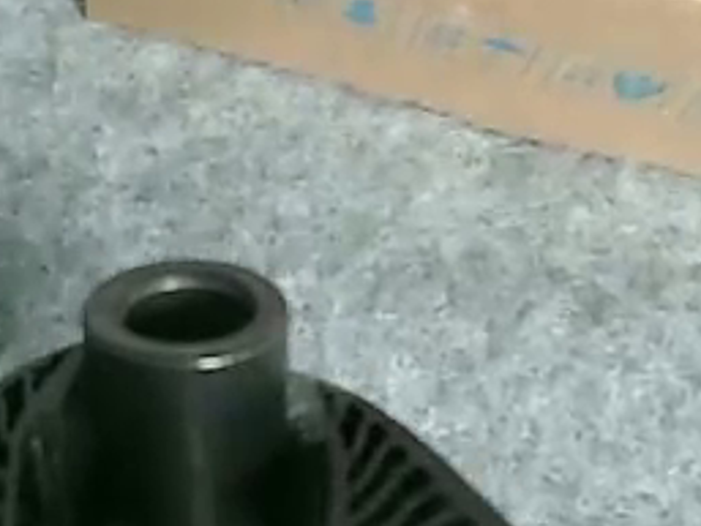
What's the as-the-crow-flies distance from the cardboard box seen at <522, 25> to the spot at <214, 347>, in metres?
approx 0.097 metres
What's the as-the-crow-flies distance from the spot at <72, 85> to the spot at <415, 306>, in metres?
approx 0.069 metres
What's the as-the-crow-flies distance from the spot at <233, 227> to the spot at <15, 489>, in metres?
approx 0.101 metres
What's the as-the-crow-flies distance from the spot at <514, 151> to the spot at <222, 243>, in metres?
approx 0.055 metres
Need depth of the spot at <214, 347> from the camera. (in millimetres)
About 110 millimetres from the camera.
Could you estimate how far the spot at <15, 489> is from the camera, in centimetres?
Somewhere near 10.4 centimetres.
